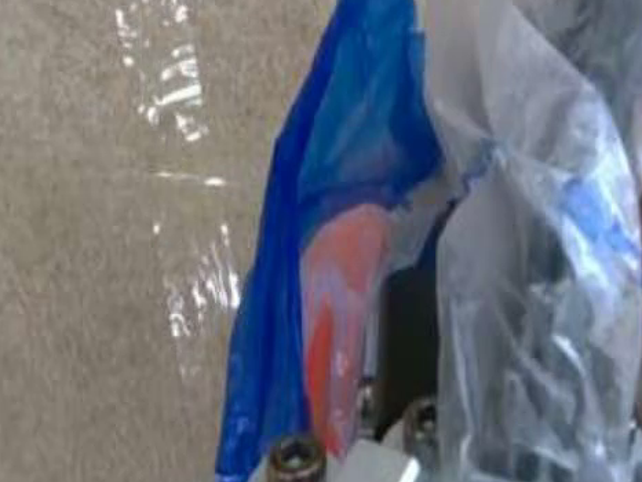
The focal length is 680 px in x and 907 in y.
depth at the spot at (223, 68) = 0.448 metres
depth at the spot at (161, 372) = 0.401 metres
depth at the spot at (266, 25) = 0.463 metres
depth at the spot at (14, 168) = 0.399 metres
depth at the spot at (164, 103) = 0.431 metres
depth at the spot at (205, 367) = 0.408 metres
